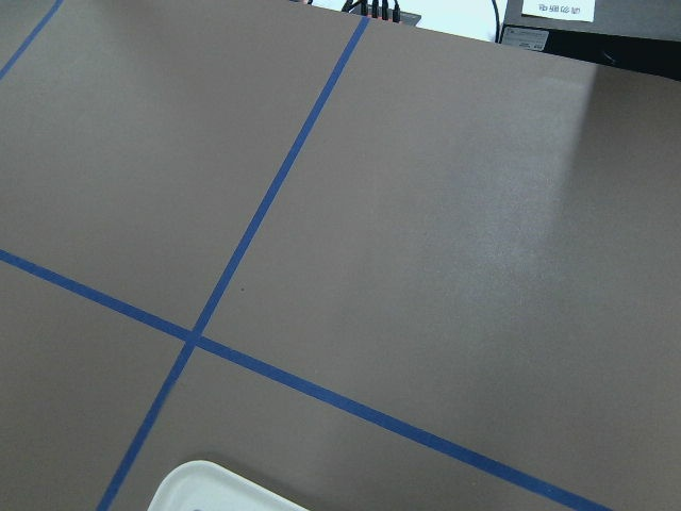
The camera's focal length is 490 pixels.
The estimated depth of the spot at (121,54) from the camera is 58.5 centimeters.
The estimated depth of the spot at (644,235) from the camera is 42.0 centimeters.
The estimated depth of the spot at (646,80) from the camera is 48.0 centimeters.
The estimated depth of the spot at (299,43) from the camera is 55.6 centimeters.
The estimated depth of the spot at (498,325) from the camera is 40.7 centimeters.
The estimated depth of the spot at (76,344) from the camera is 44.8 centimeters.
